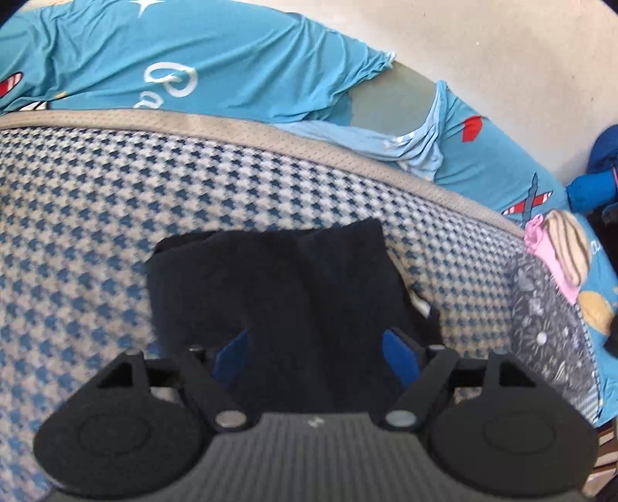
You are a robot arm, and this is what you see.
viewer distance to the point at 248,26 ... 0.264 metres
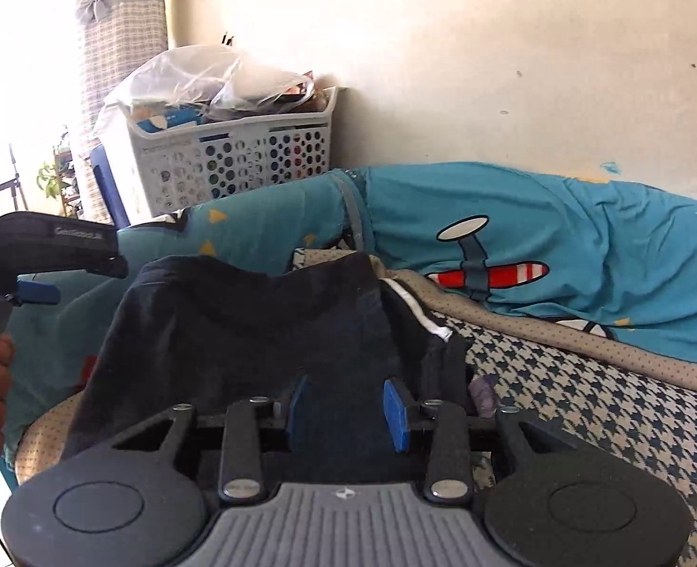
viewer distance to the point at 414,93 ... 0.521 metres
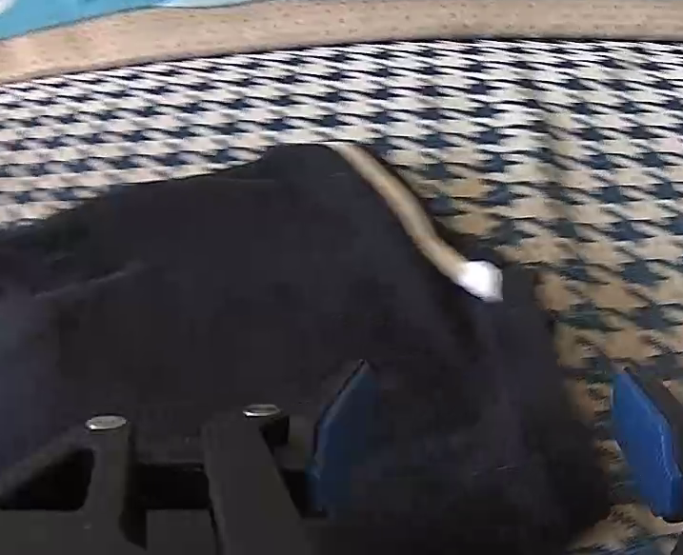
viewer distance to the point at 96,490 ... 0.078 metres
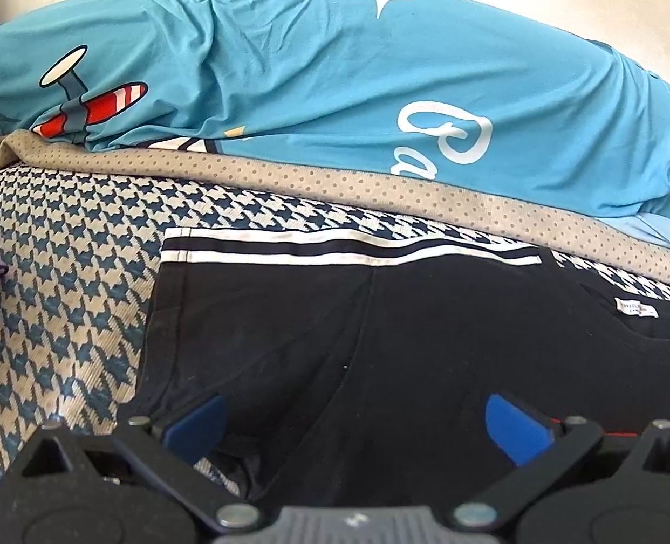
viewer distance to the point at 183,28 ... 0.292 metres
